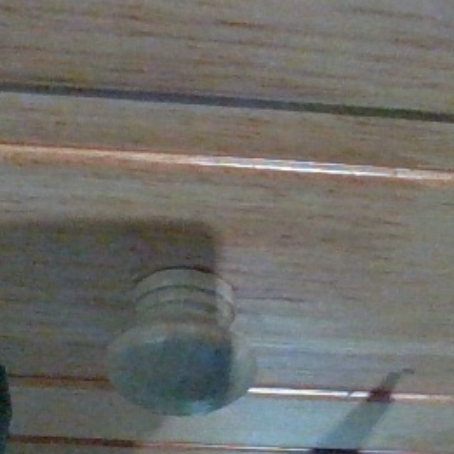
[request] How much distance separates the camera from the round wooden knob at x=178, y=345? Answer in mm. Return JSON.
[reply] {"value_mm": 98}
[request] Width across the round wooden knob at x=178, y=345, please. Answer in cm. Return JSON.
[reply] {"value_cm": 1.9}
